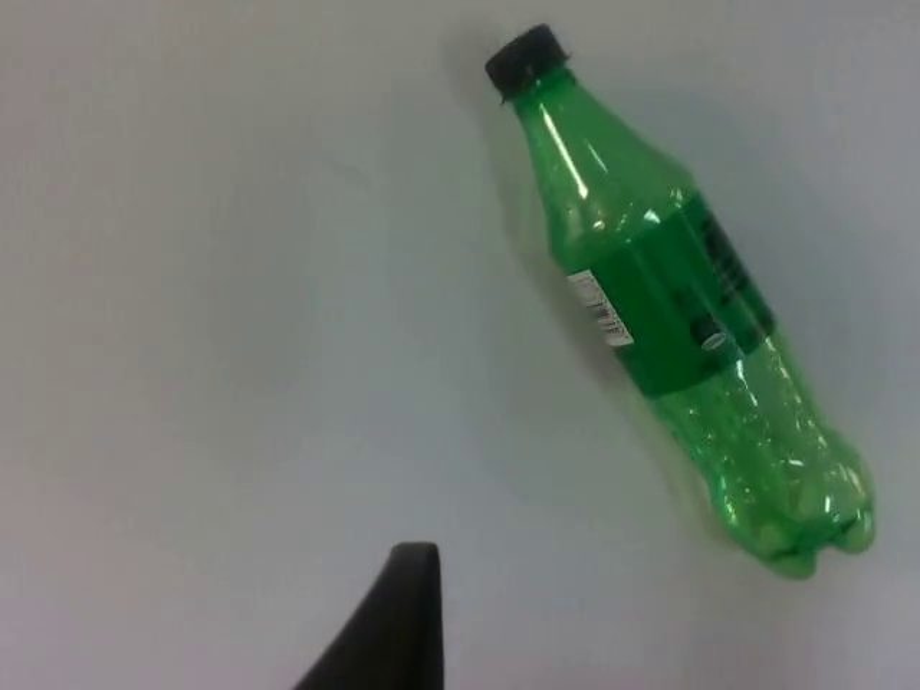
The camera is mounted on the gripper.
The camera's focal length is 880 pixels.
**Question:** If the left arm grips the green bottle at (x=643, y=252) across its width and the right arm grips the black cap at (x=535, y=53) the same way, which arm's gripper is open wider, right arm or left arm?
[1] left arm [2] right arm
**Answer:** 1

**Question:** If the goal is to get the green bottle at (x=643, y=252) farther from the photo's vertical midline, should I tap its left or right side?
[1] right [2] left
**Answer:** 2

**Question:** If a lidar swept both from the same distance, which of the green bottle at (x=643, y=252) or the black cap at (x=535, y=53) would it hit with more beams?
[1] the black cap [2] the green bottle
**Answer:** 2

